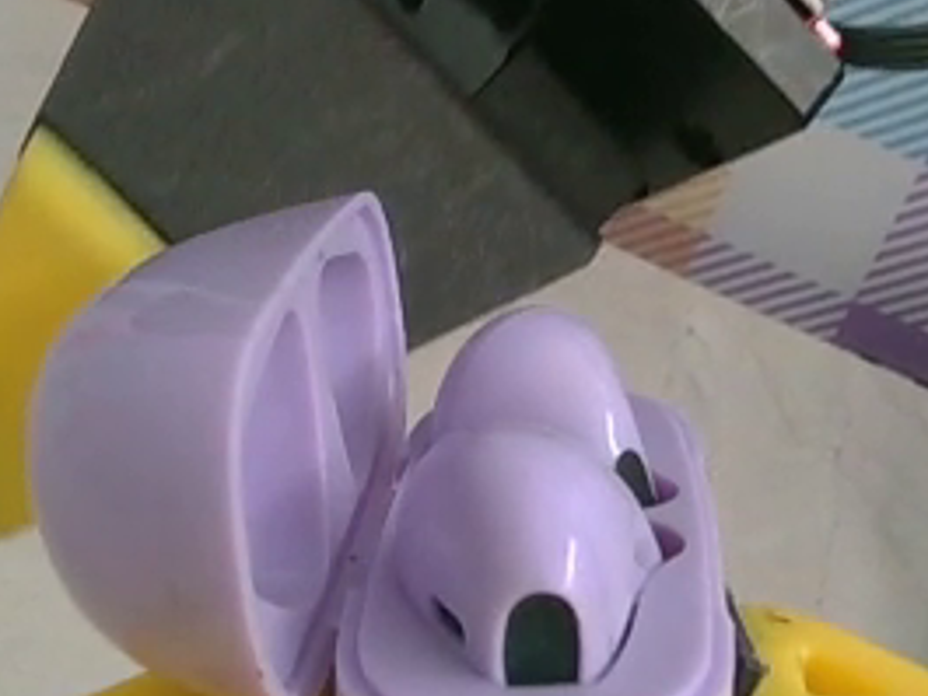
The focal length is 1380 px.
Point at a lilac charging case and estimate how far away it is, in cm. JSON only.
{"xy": [492, 575], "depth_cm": 6.3}
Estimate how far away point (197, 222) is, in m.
0.121
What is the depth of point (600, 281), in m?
0.663
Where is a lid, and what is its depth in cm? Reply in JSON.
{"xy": [218, 417], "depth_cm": 6.1}
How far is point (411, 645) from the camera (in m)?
0.064
